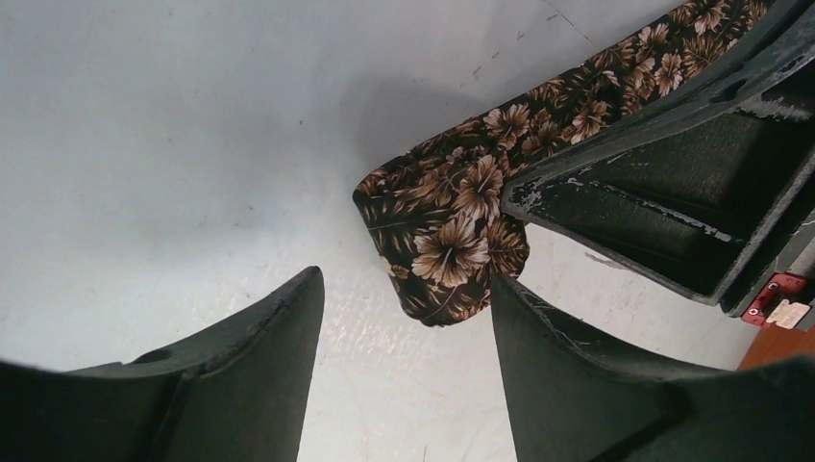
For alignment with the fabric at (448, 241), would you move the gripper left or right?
Right.
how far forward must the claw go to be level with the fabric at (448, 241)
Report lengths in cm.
~0.9 cm.
